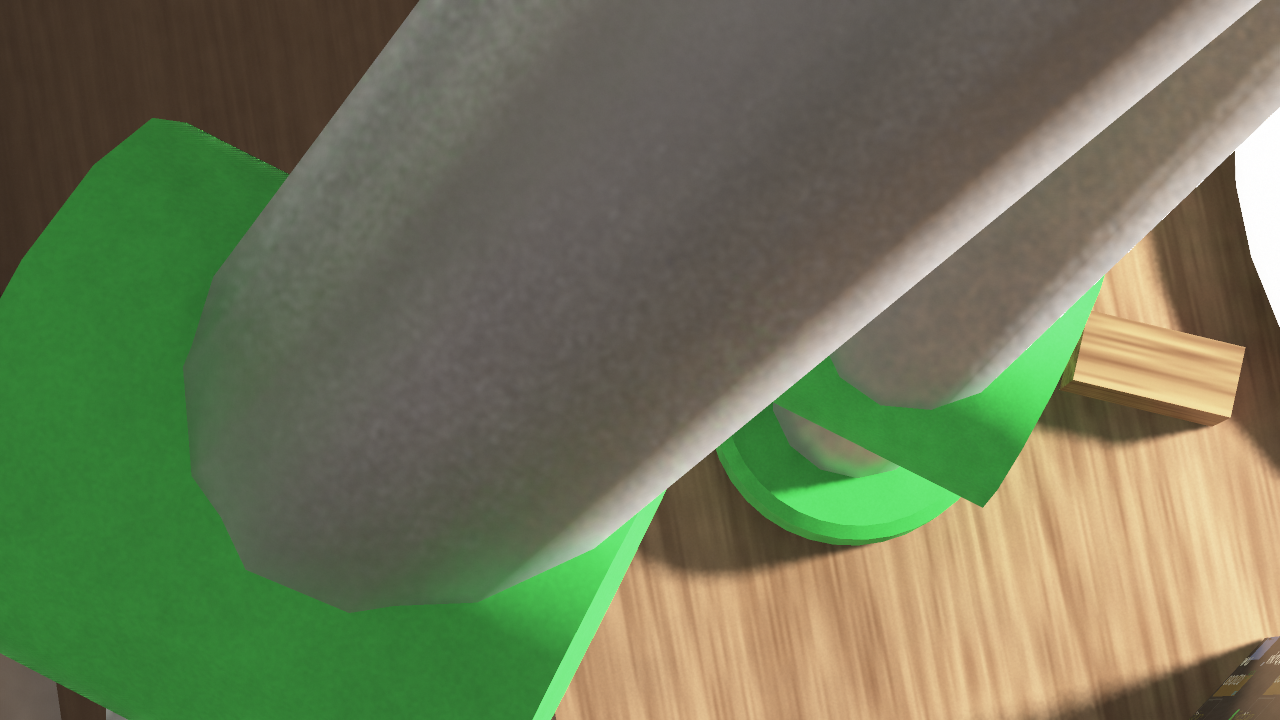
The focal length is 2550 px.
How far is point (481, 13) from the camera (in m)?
0.222
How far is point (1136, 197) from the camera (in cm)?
36.5
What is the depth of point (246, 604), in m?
0.282
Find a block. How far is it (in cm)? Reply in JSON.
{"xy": [1154, 369], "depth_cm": 79.1}
